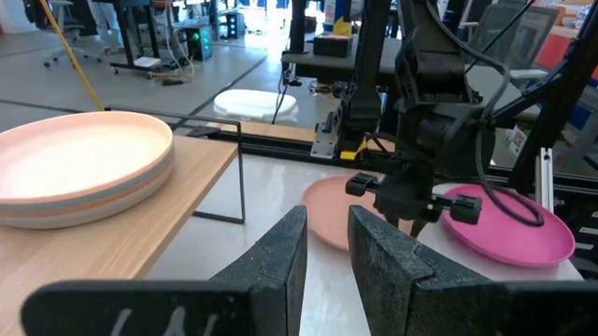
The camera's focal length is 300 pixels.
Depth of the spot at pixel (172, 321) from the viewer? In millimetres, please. The spot at pixel (172, 321) has a depth from the camera of 35 mm.
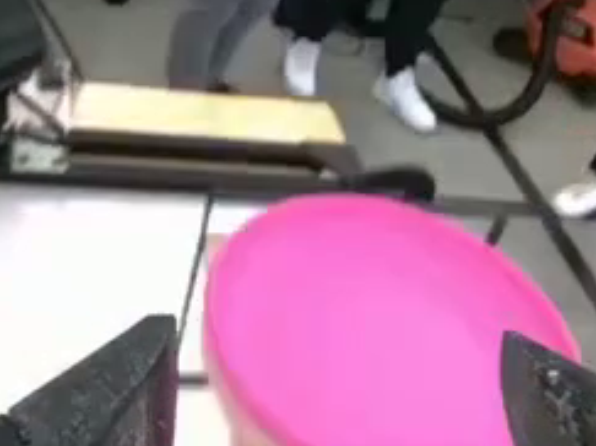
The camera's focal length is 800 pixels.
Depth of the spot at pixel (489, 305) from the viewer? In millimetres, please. The spot at pixel (489, 305) has a depth from the camera of 428 mm.
